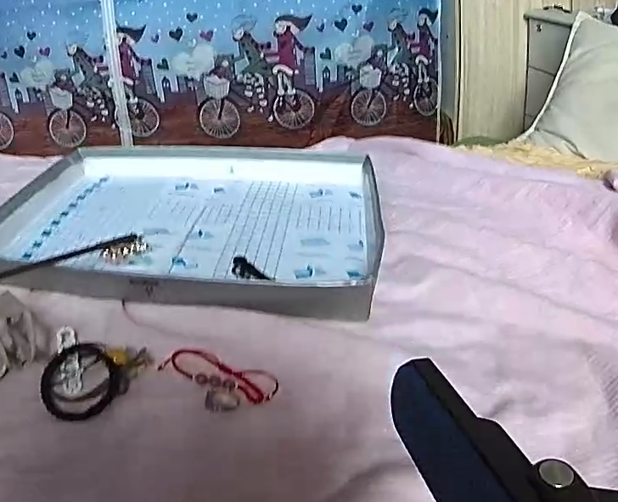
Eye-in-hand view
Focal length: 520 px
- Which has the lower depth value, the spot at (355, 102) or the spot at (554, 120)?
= spot at (554, 120)
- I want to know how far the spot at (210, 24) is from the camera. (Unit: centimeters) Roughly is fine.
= 104
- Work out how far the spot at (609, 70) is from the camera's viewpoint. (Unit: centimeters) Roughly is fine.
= 78
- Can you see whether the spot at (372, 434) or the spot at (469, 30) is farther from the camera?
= spot at (469, 30)
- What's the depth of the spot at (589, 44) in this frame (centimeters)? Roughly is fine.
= 83
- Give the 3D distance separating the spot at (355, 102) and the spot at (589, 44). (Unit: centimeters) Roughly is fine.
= 57
